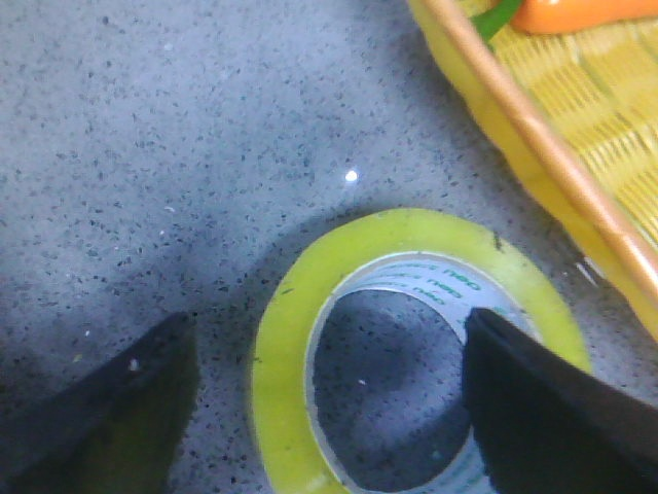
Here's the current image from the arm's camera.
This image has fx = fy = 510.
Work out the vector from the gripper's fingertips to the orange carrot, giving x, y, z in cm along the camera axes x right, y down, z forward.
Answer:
[9.7, -13.0, 12.0]
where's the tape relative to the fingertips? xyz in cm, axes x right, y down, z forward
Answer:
[3.7, -2.2, 5.5]
